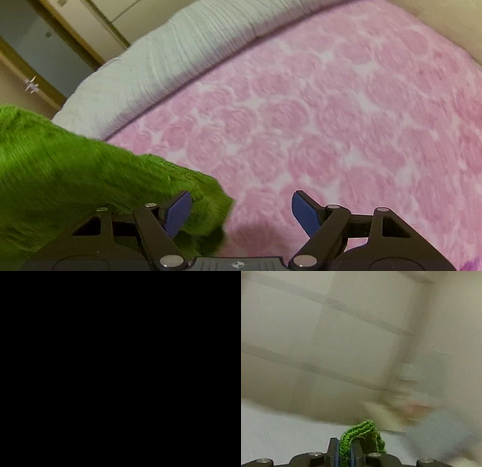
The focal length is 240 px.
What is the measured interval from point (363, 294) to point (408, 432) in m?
1.33

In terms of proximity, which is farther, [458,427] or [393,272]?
[393,272]

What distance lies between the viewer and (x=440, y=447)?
4.154 ft

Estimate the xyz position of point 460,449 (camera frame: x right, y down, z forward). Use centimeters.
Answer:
(60.9, 47.5, 128.5)

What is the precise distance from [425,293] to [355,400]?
1362 mm

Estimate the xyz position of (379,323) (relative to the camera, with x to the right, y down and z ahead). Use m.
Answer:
(0.176, -0.452, 2.294)

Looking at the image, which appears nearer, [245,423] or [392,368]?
[245,423]

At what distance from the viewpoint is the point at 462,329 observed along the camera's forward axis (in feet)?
5.90

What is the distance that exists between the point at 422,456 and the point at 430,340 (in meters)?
1.20

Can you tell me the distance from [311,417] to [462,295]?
1.84m

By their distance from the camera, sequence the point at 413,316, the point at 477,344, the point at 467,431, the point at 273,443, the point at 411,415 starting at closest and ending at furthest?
the point at 273,443
the point at 467,431
the point at 477,344
the point at 411,415
the point at 413,316

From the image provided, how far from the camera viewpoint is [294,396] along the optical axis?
85.09 inches

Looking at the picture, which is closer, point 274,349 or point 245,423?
point 245,423

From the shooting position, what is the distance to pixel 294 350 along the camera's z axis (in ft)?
6.76

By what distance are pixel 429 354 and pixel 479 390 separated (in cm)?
70.6

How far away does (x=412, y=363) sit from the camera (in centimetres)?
228.6

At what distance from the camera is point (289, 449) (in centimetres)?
96.8

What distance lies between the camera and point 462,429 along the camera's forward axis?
1.30 metres

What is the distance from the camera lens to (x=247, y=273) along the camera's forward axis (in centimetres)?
174.6

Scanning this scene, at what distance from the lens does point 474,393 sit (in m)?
1.50

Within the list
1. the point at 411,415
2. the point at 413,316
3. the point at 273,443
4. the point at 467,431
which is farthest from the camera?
the point at 413,316

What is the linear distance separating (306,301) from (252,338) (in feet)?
1.87

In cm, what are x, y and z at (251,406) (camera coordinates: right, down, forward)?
(-57.8, 19.2, 114.3)
